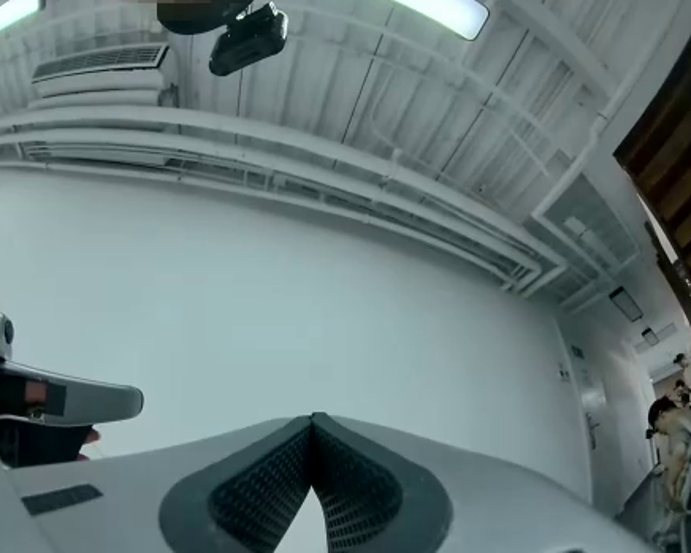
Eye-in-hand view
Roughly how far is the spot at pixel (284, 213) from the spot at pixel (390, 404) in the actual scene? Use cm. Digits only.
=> 125
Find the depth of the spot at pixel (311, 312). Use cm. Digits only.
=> 110
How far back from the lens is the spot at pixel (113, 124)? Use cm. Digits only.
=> 96
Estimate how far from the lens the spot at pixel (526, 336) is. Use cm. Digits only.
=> 166
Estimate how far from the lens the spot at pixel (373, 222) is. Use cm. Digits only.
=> 149
